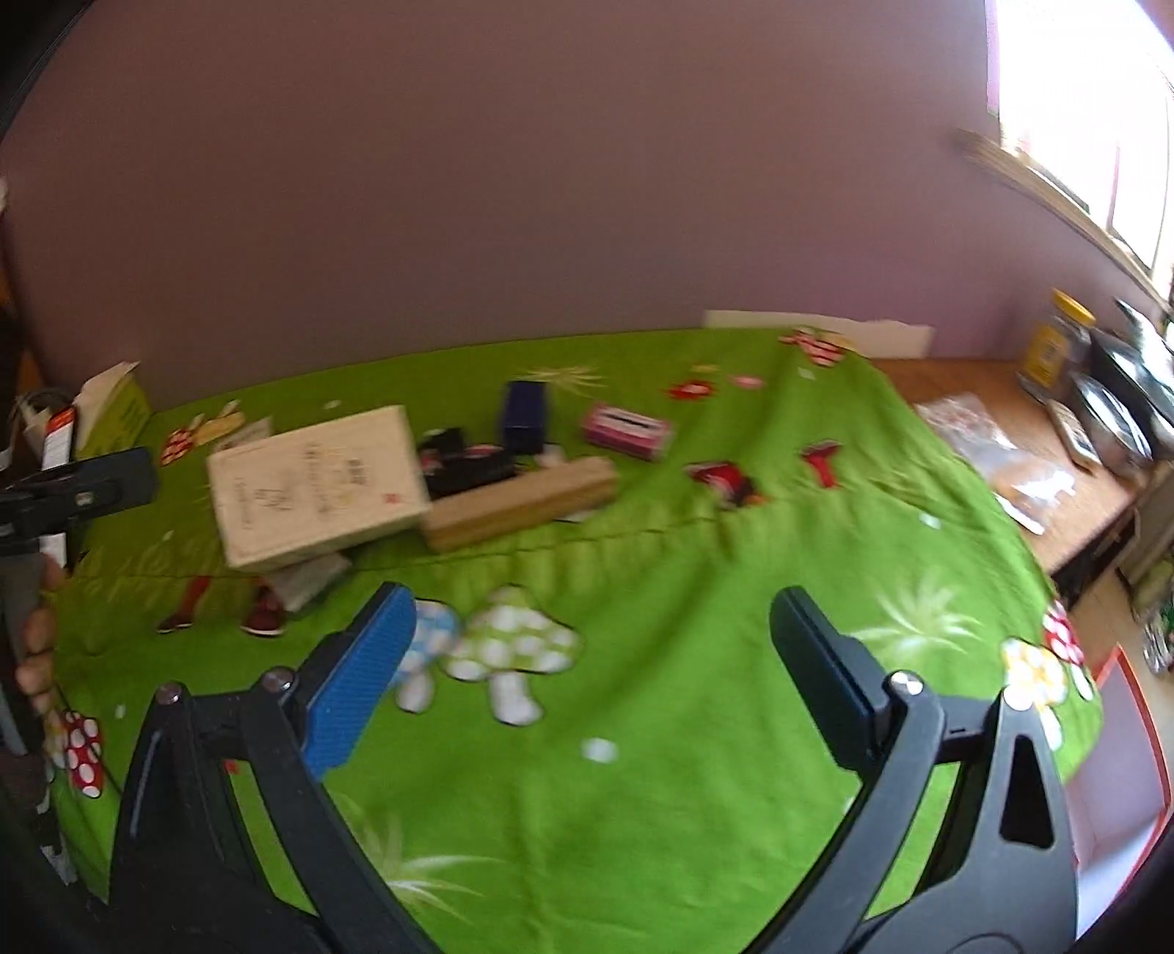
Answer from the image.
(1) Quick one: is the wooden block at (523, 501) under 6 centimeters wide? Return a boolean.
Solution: True
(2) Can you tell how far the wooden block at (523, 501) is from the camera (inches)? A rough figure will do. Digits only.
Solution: 9
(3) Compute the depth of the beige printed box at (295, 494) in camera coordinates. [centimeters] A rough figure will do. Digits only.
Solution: 16
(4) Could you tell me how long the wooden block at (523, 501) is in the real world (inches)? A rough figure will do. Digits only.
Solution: 4
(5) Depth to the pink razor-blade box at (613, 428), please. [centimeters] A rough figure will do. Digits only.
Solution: 27
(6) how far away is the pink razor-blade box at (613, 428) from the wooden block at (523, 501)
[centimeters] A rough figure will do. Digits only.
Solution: 8
